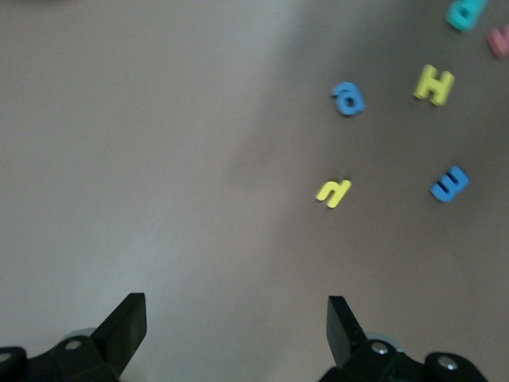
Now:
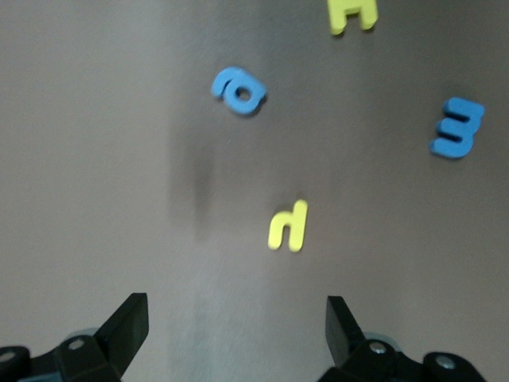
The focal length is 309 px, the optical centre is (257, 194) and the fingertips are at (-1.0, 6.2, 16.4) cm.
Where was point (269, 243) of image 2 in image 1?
[317, 196]
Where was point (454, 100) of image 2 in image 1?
[455, 167]
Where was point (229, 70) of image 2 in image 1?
[350, 84]
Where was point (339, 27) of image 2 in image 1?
[420, 94]
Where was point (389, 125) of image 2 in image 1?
[415, 163]
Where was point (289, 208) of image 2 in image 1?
[338, 181]
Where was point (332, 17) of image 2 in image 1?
[418, 86]
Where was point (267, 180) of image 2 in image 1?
[333, 159]
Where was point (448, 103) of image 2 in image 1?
[451, 167]
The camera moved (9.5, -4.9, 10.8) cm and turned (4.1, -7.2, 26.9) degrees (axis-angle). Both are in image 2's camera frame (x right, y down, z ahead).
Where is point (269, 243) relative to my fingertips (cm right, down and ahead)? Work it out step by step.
Match in image 1: (317, 196)
Lens distortion: small
With the camera's turn undone = (317, 196) rotated by (-4.1, 7.2, -26.9) degrees = (356, 180)
Parallax in x = 356 - 269 = 87 px
Pixels from centre = 356 - 257 = 99 px
Depth = (focal length * move right - pixels from centre * move ahead) / parallax = (309 * 9.5 - 99 * 10.8) / 87 = (2935.5 - 1069.2) / 87 = 1866.3 / 87 = 21.5 cm
Right of the camera = (x - centre x) * depth / focal length = (269 - 257) * 21.5 / 309 = 0.8 cm
Down from the camera = (y - centre y) * depth / focal length = (243 - 194) * 21.5 / 309 = 3.4 cm
Offset = (right, down, depth) - fingertips = (0.8, 3.4, 21.5) - (-1.0, 6.2, 16.4) = (1.8, -2.8, 5.1) cm
Between the fingers? no
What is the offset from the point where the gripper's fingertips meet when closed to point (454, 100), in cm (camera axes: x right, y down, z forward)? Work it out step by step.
Match in image 1: (455, 167)
Lens distortion: small, but the parallax is too slight for a reliable depth
Depth by eye ~ 20.0 cm
Right of the camera ~ 12.9 cm
Down from the camera ~ -6.1 cm
Offset = (right, down, depth) - fingertips = (12.9, -6.1, 20.0) - (-1.0, 6.2, 16.4) = (13.9, -12.3, 3.6) cm
Between the fingers? no
